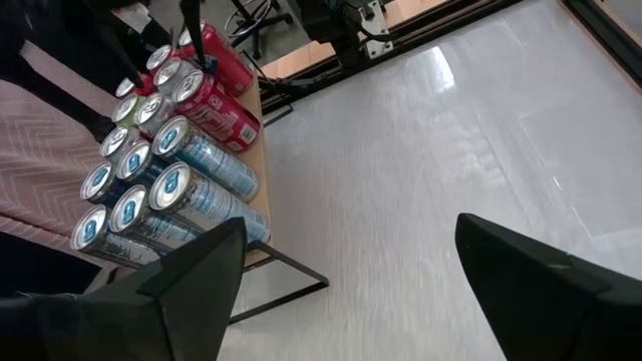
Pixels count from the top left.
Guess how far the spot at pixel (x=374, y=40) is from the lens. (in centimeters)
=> 68.6 centimeters
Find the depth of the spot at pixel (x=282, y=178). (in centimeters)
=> 65.4 centimeters
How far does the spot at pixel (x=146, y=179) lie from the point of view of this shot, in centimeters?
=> 36.3 centimeters
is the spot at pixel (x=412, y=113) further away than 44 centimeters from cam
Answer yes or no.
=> yes
